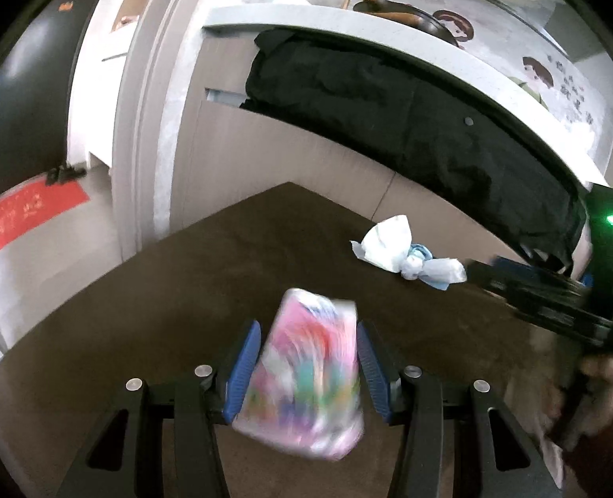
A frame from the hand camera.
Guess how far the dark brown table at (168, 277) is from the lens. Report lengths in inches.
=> 6.7
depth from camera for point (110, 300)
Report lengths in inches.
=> 5.2
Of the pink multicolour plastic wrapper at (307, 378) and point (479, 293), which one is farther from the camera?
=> point (479, 293)
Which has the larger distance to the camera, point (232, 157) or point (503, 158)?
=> point (232, 157)
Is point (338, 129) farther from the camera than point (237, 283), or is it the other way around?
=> point (338, 129)
